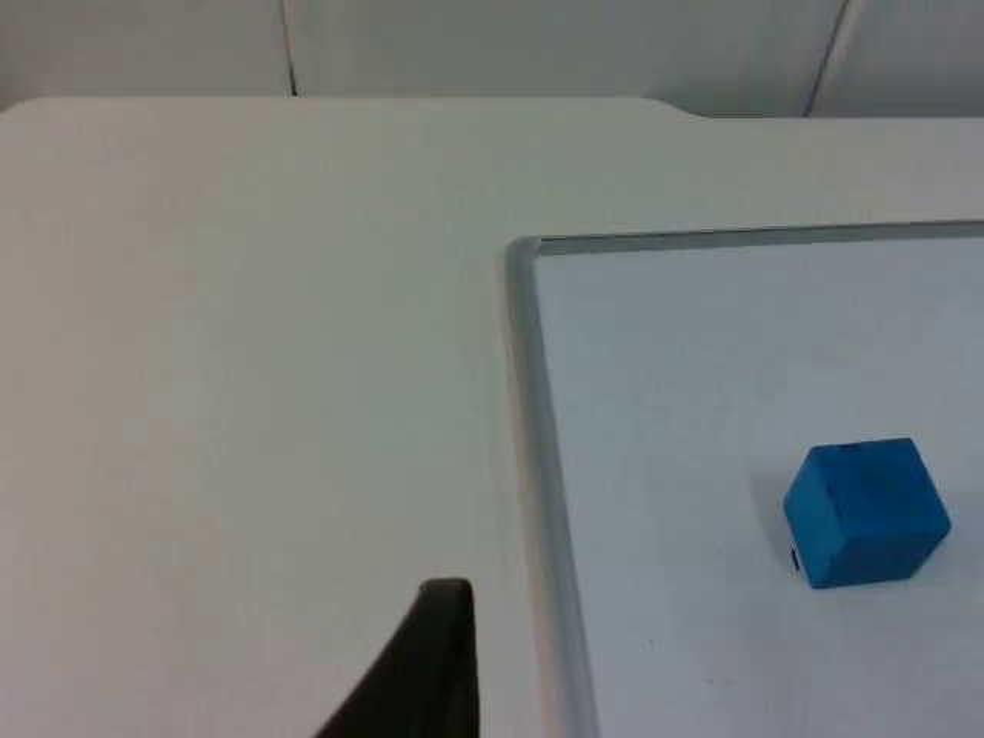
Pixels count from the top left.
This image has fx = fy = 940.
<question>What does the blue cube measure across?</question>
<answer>Somewhere near 0.069 meters.</answer>
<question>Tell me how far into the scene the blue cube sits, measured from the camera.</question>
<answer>That's 0.411 meters.</answer>
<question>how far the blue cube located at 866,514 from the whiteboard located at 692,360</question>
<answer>roughly 0.153 meters</answer>
